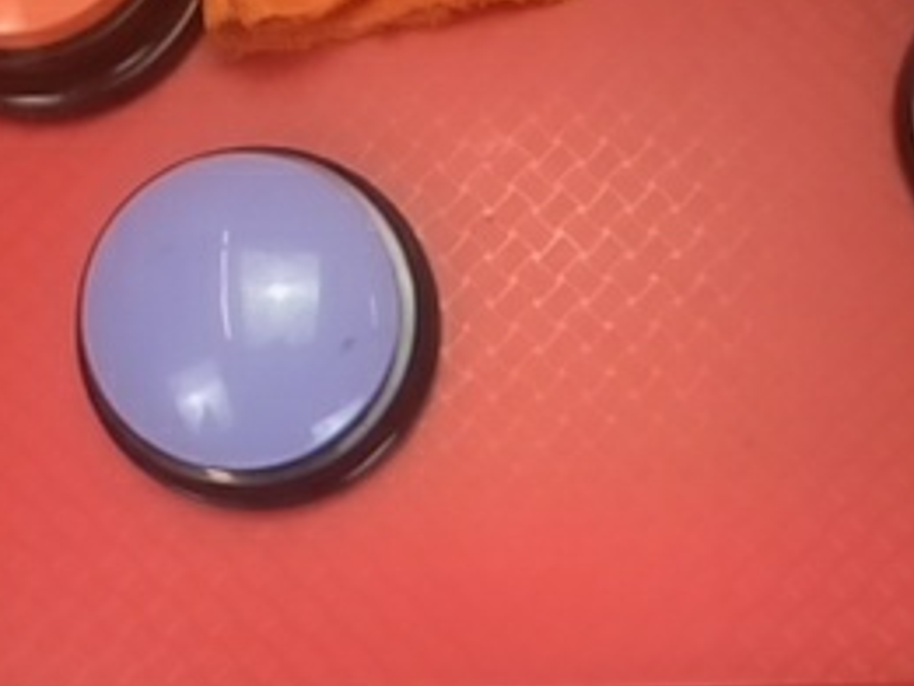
From the image, the width of the purple button is estimated at 8.0 cm.
The distance from the camera to the purple button is 25.1 cm.
